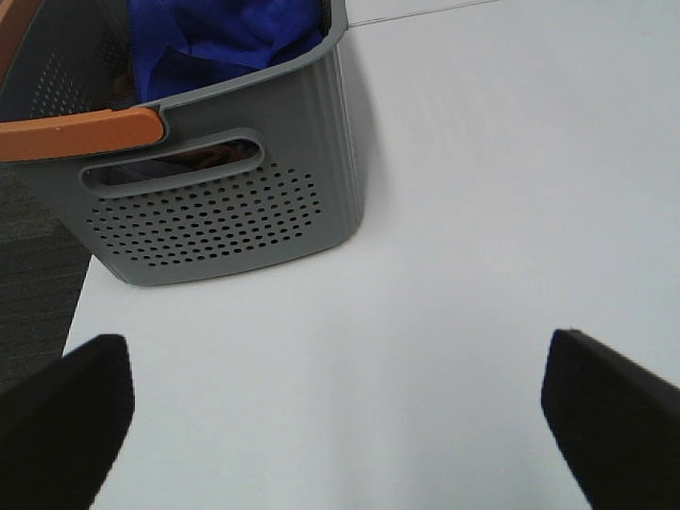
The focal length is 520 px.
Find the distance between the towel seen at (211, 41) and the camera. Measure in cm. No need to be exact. Around 58 cm.
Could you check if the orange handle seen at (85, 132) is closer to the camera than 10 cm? No.
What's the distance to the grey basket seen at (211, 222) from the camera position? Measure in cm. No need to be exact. Its depth is about 40 cm.
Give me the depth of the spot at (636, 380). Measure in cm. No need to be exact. 9 cm or so.
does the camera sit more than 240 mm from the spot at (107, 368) No.
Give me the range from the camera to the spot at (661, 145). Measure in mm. The depth is 482 mm.
